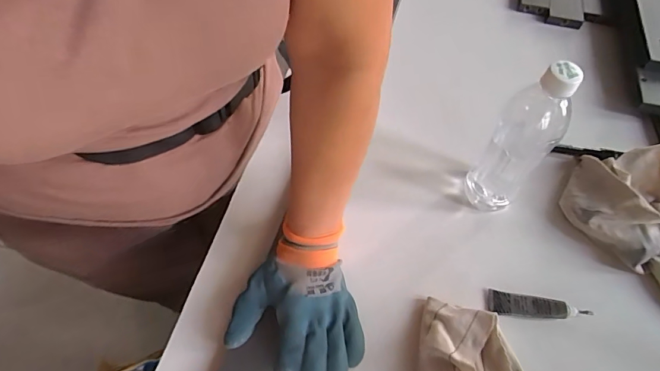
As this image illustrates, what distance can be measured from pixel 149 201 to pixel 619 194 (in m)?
0.535

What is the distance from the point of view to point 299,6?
0.860 ft

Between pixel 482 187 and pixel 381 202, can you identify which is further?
pixel 381 202

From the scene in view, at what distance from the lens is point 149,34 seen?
20.6 centimetres

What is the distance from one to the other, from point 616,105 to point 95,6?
76.0 centimetres

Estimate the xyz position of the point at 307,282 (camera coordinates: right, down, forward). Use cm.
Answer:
(-2.3, 10.0, 42.7)

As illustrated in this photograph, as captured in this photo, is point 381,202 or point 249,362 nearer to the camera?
point 249,362

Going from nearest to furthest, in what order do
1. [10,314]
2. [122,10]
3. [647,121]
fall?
[122,10]
[647,121]
[10,314]

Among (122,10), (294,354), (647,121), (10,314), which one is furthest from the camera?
(10,314)

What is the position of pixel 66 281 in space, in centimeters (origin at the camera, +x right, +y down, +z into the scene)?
(-82.3, 29.9, 134.3)

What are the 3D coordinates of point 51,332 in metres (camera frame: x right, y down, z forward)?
(-0.828, 0.436, 1.283)

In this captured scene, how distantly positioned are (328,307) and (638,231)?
0.385 metres

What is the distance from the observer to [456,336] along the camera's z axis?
431 millimetres

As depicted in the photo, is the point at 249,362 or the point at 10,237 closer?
the point at 249,362

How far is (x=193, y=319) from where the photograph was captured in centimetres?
46.1

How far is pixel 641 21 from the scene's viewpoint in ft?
2.183

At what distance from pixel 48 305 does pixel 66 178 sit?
1.185 meters

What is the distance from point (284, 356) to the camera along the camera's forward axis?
1.360 feet

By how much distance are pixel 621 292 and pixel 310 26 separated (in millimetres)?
469

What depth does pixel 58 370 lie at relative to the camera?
1240mm

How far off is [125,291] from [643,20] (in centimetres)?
96.7

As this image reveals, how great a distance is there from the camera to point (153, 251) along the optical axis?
0.679 m

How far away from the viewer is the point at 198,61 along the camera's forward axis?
23.7 cm
